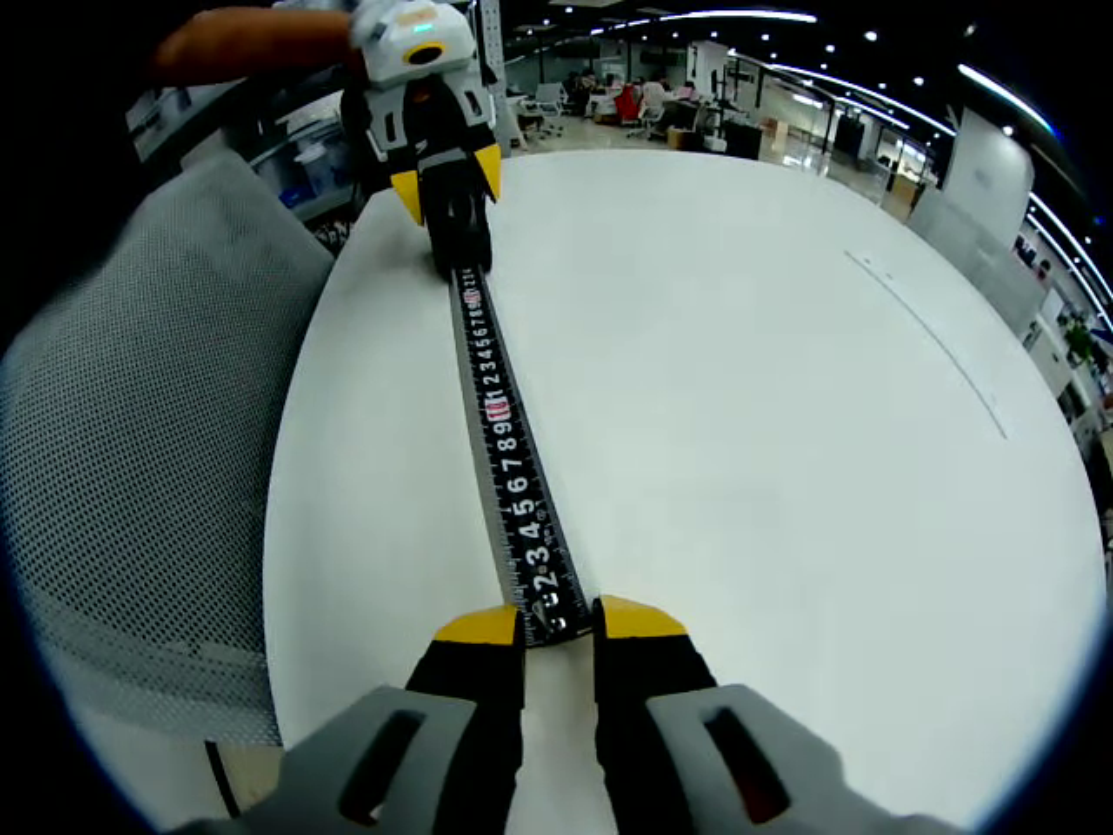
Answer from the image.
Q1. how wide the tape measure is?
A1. 2.7 cm

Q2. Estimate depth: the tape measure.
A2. 12.1 cm

